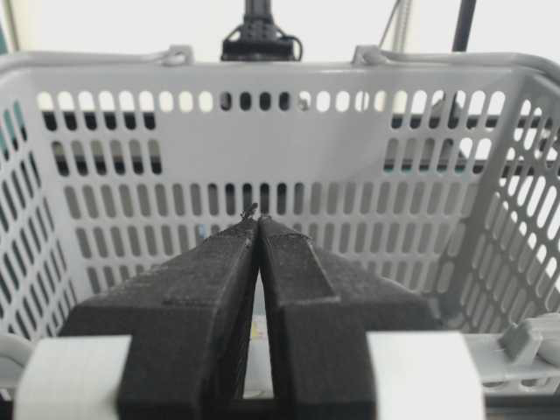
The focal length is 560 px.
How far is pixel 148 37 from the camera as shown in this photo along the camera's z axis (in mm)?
1030

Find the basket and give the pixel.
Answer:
(350, 131)

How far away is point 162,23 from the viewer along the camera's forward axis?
1014mm
